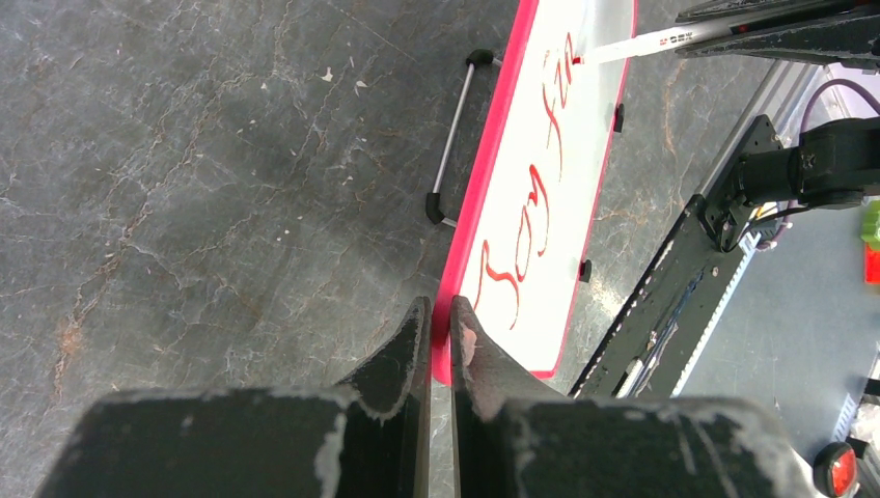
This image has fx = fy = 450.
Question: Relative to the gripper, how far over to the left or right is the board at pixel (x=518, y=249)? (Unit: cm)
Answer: About 3.5 cm right.

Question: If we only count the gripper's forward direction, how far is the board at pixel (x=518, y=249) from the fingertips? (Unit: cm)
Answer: 4.9 cm more.

